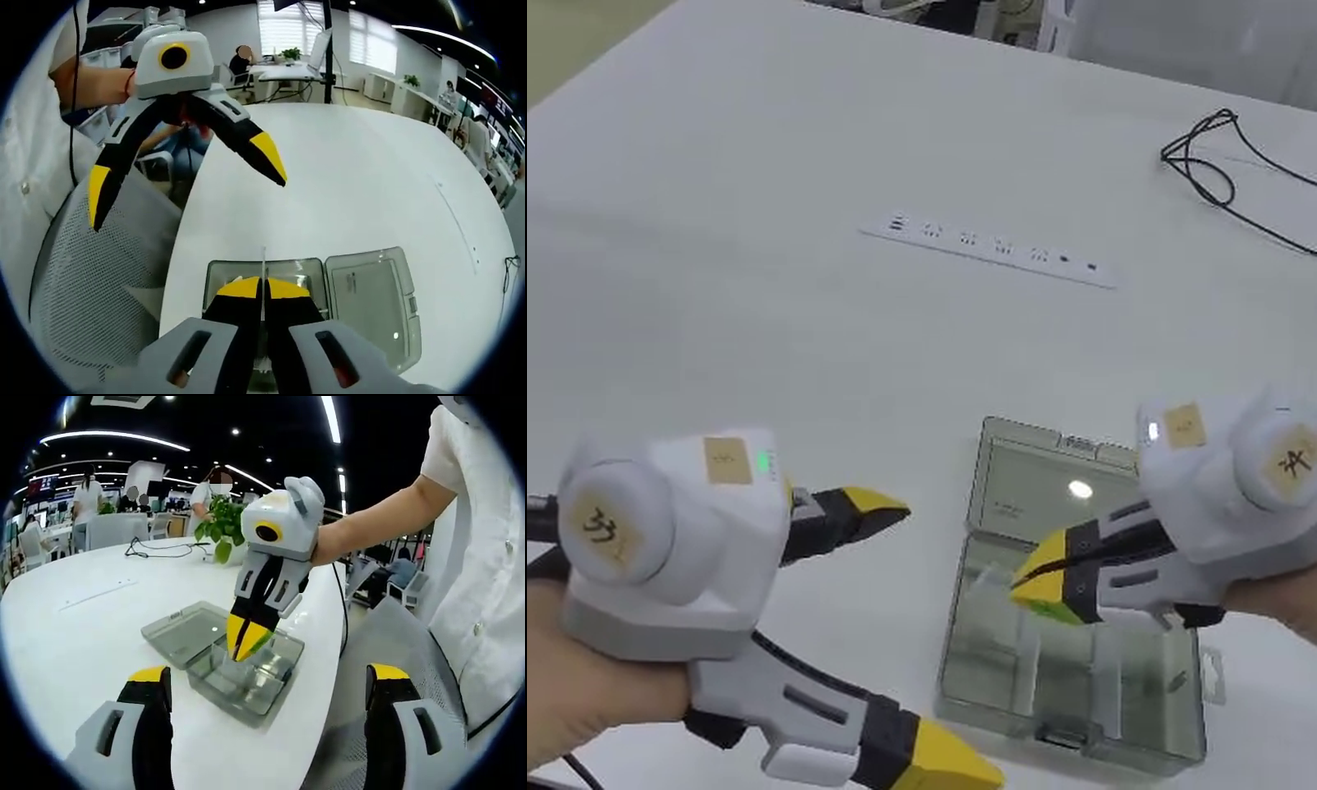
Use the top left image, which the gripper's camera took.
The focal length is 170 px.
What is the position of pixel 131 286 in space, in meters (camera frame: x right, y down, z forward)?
(-0.182, 0.119, 0.167)

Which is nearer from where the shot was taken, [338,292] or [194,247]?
[338,292]

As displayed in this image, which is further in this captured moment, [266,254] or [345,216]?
[345,216]

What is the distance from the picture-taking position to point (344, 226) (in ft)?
0.766

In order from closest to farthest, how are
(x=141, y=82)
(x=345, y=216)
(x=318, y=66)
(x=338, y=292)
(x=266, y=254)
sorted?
(x=141, y=82) → (x=338, y=292) → (x=266, y=254) → (x=345, y=216) → (x=318, y=66)

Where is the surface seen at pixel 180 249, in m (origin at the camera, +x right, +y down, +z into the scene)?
(-0.121, 0.070, 0.228)

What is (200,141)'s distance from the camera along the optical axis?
3.120 ft

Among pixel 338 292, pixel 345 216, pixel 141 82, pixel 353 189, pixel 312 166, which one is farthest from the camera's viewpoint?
pixel 312 166

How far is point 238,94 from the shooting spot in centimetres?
332.9

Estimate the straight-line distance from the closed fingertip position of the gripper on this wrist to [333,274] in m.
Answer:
0.080

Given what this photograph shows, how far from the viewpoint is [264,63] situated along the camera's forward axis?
224.0 cm

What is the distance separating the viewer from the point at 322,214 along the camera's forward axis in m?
0.250

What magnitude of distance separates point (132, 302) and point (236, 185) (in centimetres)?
26.1

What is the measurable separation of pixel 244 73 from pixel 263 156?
3.383m

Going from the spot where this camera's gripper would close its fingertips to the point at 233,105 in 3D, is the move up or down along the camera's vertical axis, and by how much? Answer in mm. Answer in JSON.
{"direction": "up", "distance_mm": 156}

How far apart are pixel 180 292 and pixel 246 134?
0.203 metres

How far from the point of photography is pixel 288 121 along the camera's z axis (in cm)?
47.5

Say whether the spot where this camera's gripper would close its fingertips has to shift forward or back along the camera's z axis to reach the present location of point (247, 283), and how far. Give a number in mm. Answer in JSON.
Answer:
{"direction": "back", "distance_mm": 30}

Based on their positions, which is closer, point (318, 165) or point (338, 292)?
point (338, 292)

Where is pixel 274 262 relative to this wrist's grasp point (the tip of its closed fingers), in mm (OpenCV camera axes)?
(7, -1, 39)

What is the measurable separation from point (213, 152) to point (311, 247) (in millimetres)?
306

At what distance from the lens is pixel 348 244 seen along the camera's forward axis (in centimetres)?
21.3

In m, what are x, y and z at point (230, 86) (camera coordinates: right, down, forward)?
(-0.750, -2.624, 3.310)

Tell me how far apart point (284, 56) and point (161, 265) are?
3.318m

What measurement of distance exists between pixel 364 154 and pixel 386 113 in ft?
1.614

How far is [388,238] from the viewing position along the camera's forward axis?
0.209 m

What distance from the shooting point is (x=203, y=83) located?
0.440ft
